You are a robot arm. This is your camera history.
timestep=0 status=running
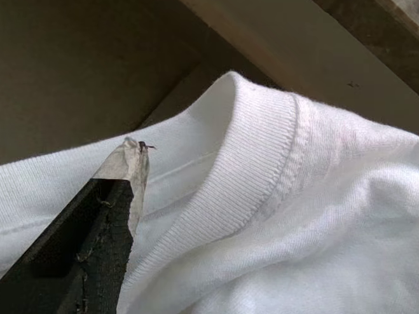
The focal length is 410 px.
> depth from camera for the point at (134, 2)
19.6 inches.
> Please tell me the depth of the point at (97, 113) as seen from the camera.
18.8 inches.
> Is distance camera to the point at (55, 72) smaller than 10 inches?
No.
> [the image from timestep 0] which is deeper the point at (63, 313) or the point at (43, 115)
The point at (43, 115).
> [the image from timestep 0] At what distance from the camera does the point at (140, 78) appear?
19.1 inches.
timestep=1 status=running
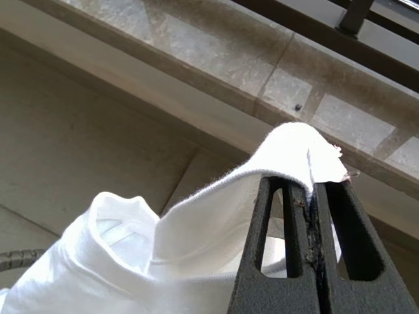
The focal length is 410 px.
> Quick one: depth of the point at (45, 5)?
21.0 inches.
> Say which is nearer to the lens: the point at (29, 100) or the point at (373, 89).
The point at (373, 89).
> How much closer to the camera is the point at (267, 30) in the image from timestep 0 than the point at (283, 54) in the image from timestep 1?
4.7 inches.
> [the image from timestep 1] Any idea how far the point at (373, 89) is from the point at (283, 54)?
4.5 inches.
